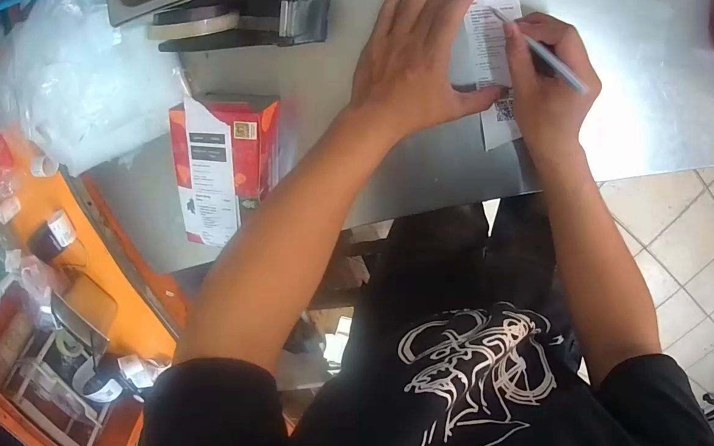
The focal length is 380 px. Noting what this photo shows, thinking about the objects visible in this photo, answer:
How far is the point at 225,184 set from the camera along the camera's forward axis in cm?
38.4

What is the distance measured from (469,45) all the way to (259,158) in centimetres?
23.2

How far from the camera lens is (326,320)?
118.0 centimetres

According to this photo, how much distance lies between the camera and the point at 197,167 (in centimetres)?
38.0

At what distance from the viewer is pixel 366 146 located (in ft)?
1.062

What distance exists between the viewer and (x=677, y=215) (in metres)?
1.105

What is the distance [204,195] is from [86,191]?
0.338m

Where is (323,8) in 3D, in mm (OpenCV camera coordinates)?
(-38, -205, 318)

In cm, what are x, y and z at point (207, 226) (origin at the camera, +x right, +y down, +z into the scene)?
(-17.4, 0.0, 41.5)

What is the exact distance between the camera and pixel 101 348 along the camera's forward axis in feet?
2.305

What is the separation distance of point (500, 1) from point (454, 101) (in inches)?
4.44

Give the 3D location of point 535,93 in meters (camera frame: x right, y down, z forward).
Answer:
(0.143, -0.112, 0.274)

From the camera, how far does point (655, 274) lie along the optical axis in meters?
1.256

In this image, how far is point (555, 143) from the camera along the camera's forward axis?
290mm

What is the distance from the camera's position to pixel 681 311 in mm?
1298

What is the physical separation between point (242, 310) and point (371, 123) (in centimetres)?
18.8
